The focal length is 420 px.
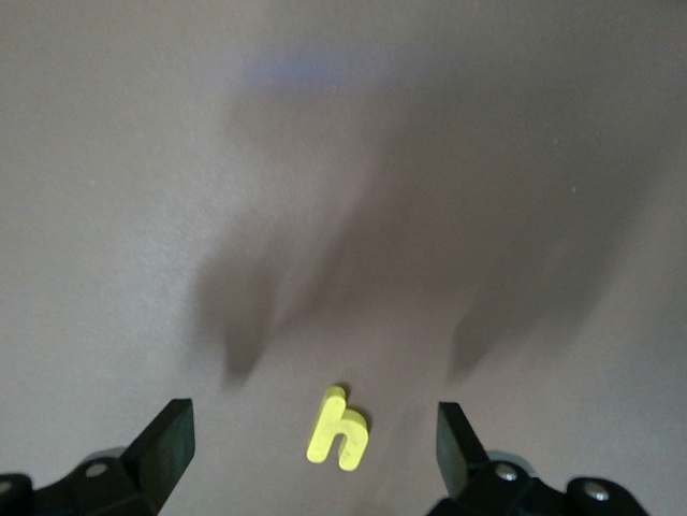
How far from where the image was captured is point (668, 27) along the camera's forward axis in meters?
0.146

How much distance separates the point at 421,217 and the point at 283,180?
5.4 cm

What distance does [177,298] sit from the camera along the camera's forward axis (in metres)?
0.166

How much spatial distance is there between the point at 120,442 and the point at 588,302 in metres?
0.210

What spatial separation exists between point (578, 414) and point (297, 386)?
0.125 m

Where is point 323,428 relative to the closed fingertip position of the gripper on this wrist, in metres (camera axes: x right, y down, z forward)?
(0.001, 0.011, 0.011)

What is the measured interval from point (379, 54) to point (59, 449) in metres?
0.212

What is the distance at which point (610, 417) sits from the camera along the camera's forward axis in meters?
0.185

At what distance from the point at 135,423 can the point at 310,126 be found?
146 millimetres

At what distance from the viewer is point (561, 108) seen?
15.2 cm

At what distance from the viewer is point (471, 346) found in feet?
0.574

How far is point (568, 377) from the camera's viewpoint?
17.9 centimetres

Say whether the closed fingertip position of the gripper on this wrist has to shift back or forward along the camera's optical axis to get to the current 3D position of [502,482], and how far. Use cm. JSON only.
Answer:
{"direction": "back", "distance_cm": 6.3}

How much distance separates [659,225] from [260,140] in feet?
0.523

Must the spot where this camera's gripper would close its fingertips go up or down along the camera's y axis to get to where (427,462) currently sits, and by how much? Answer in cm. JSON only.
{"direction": "down", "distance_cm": 3.3}

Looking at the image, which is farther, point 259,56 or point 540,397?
point 540,397

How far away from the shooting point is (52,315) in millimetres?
166

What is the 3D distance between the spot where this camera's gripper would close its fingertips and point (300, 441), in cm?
3.1

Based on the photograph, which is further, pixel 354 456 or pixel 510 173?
pixel 354 456

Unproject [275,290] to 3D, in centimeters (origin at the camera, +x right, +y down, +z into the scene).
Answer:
(-2.8, 1.2, 16.7)

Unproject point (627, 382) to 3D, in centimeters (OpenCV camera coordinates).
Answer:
(12.3, 5.4, 18.1)

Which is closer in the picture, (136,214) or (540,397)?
(136,214)

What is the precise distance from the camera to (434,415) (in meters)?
0.183

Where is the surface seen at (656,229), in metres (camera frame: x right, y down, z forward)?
(0.124, -0.012, 0.164)

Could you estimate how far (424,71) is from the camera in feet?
0.485
